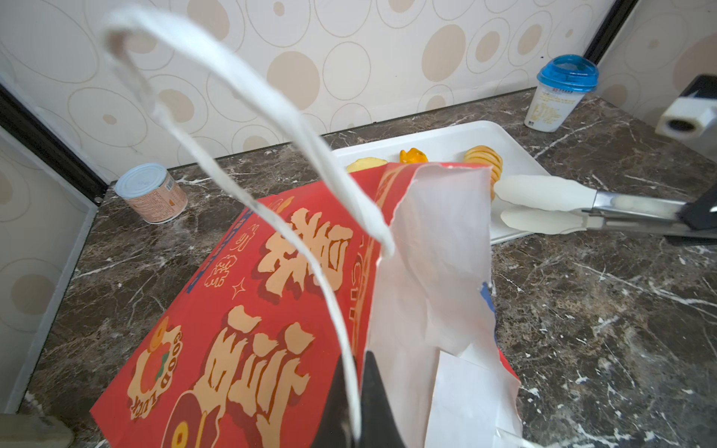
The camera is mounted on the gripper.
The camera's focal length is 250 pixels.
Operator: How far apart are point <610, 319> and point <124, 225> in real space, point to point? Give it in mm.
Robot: 731 mm.
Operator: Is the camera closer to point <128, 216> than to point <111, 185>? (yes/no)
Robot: Yes.
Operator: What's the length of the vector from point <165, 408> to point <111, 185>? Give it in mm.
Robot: 563 mm.
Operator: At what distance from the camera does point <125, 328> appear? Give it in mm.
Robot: 327 mm.
